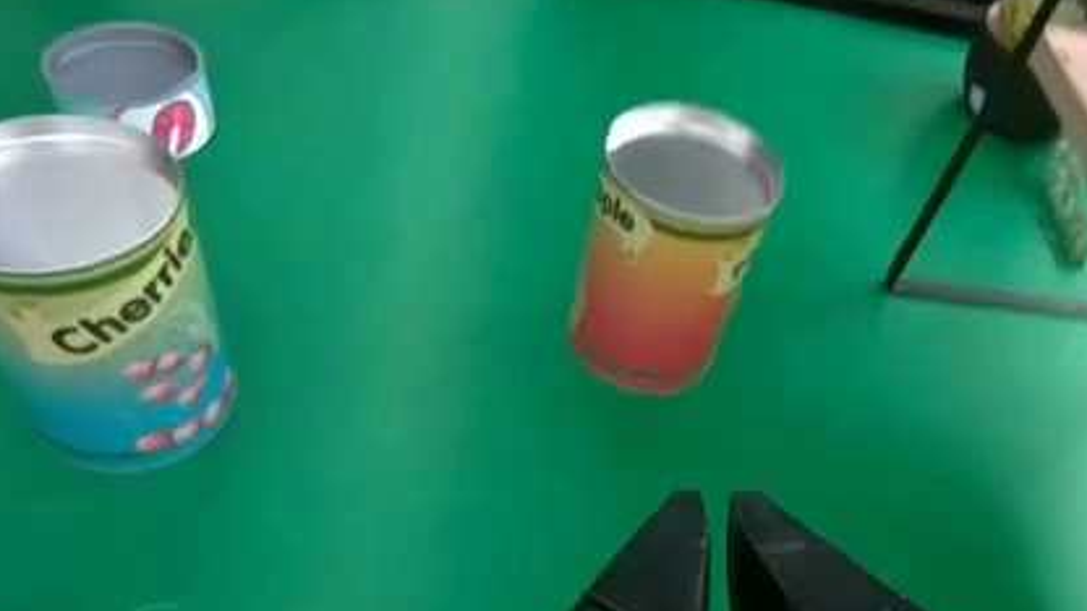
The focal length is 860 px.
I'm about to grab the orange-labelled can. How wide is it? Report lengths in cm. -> Around 6.1 cm.
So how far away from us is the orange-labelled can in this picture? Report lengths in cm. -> Around 30.4 cm.
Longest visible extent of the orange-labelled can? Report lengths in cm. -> Around 11.6 cm.
